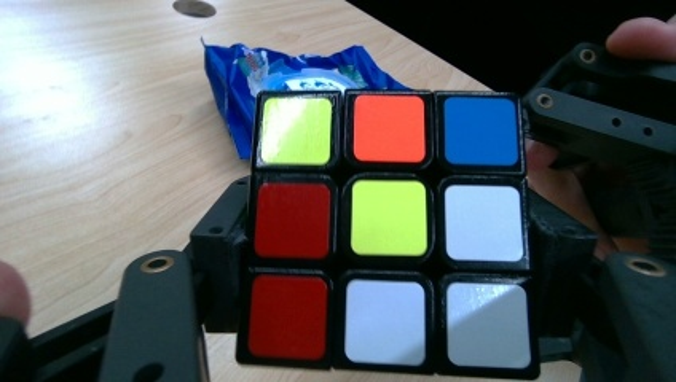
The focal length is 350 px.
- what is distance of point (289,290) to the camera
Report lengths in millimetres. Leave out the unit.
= 75
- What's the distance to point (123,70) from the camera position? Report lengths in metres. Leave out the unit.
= 0.309
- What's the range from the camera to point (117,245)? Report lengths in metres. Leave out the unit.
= 0.205
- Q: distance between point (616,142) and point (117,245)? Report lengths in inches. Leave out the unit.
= 9.7
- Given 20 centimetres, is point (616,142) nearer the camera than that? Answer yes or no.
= Yes.
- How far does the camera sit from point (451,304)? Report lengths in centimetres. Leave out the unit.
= 7.1
